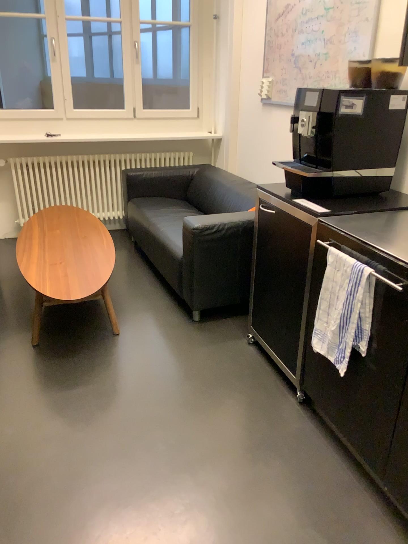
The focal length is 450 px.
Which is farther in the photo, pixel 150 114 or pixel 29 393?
pixel 150 114

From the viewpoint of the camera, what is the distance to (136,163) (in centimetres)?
422

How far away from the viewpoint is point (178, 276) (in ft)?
9.14

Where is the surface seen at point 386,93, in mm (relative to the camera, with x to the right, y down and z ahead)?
(772, -726, 1885)

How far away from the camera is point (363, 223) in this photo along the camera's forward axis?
66.6 inches

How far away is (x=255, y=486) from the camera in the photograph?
165 centimetres

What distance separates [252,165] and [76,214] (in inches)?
57.1

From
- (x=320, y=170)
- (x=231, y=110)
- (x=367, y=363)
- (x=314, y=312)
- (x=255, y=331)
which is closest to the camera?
(x=367, y=363)

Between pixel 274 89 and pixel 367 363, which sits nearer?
pixel 367 363

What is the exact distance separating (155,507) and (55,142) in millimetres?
3150

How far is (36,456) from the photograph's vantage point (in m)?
1.75

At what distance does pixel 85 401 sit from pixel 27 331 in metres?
0.78

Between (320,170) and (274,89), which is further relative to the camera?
(274,89)

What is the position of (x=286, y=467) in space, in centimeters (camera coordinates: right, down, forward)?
(32, 78, 173)

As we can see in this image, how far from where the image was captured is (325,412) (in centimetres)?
188

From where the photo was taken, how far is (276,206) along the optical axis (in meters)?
2.06

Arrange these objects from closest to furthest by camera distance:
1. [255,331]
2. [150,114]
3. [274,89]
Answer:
[255,331], [274,89], [150,114]

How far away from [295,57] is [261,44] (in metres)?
0.54

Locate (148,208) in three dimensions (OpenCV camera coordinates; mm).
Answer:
(-454, -483, 3744)

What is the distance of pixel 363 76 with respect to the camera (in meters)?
1.98

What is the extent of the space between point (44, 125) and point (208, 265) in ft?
7.64

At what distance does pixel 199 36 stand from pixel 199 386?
3.27 m

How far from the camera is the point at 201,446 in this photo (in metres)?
1.82
